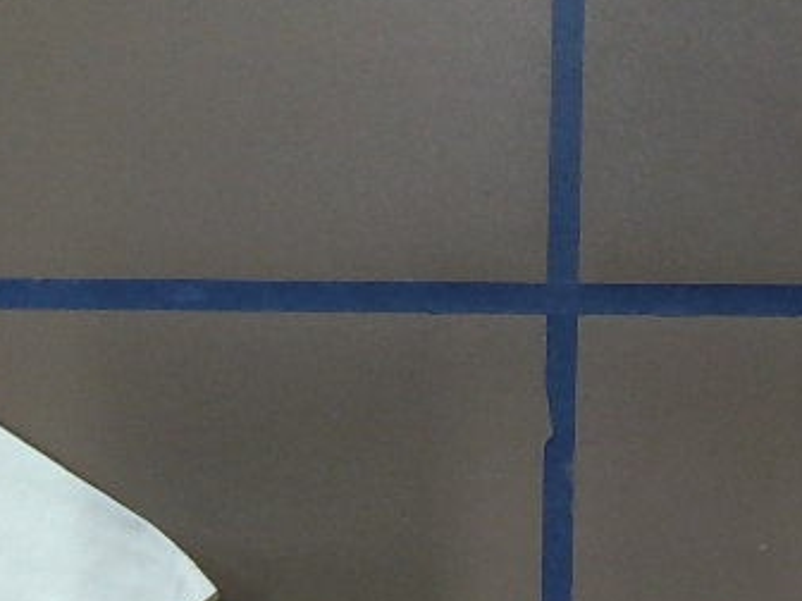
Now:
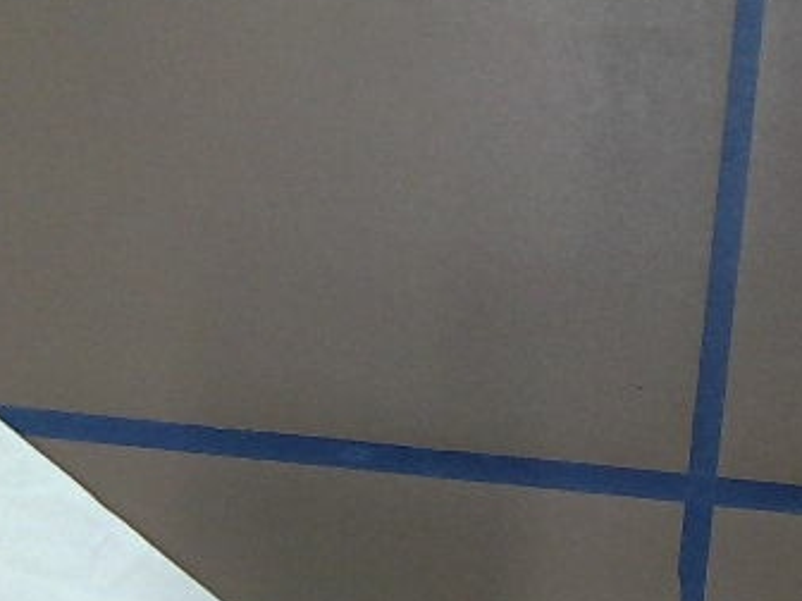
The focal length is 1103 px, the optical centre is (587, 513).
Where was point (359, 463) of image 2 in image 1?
[192, 303]
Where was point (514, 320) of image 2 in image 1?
[345, 131]
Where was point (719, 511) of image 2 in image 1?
[584, 321]
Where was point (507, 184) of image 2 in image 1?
out of view
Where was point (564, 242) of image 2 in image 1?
[391, 39]
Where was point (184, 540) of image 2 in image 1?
[14, 402]
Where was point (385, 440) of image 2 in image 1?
[218, 274]
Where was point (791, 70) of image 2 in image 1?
out of view
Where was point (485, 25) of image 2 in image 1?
out of view
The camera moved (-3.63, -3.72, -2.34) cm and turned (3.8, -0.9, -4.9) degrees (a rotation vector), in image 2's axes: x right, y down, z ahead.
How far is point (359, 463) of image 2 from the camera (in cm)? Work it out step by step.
In image 1: (192, 303)
Lens distortion: small
Without the rotation = (192, 303) rotated by (-3.8, 0.9, 4.9) degrees = (232, 347)
Shift in x = 232 - 359 = -127 px
Pixels from centre = 232 - 587 = -355 px
Depth = (focal length * move right - pixels from centre * move ahead) / shift = (1103 * (-3.63) - (-355) * (-2.34)) / (-127) = (-4003.89 - 830.7) / (-127) = -4834.59 / (-127) = 38.1 cm
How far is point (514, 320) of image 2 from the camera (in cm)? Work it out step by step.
In image 1: (345, 131)
Lens distortion: small
Without the rotation = (345, 131) rotated by (-3.8, 0.9, 4.9) degrees = (398, 194)
Shift in y = 194 - 320 = -126 px
Pixels from centre = 194 - 513 = -319 px
Depth = (focal length * move down - pixels from centre * move ahead) / shift = (1103 * (-3.72) - (-319) * (-2.34)) / (-126) = (-4103.16 - 746.46) / (-126) = -4849.62 / (-126) = 38.5 cm
